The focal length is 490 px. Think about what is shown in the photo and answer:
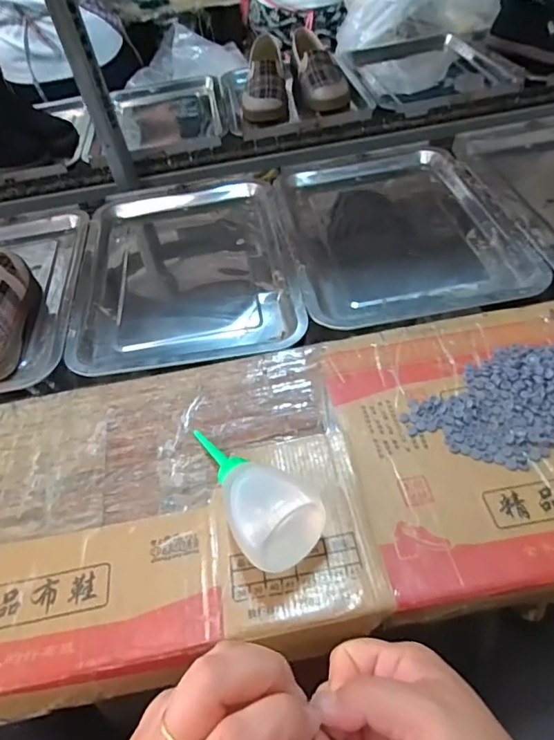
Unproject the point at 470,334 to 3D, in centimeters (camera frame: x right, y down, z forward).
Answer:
(19.6, -3.6, 49.5)

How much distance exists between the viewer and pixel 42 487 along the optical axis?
44.2 cm

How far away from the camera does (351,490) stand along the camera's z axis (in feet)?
1.32

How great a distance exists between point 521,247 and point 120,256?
0.52m

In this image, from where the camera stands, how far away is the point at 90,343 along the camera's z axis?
555 mm

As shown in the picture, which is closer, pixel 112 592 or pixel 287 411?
pixel 112 592

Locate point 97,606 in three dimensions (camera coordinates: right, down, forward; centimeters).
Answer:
(-13.3, 17.5, 36.1)

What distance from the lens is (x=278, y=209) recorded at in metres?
0.70

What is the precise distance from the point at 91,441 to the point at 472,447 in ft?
1.14

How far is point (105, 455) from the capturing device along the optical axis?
1.491 feet

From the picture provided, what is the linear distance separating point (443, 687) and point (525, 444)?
0.23 m

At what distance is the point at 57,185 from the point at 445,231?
67.6 cm

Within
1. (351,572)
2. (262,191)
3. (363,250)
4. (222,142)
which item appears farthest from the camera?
(222,142)

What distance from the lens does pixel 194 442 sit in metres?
0.45

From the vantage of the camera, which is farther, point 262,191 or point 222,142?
point 222,142

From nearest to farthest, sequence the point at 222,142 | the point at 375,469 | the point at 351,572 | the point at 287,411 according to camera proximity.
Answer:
the point at 351,572 < the point at 375,469 < the point at 287,411 < the point at 222,142

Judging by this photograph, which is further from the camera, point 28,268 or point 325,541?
point 28,268

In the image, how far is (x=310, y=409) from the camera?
46.0 centimetres

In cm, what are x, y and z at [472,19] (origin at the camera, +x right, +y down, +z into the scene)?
(57.2, -102.3, 142.2)

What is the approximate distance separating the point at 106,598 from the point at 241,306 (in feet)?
1.10

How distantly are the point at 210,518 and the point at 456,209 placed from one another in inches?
20.88

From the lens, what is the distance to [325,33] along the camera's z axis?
1586 millimetres

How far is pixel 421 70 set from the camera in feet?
4.34
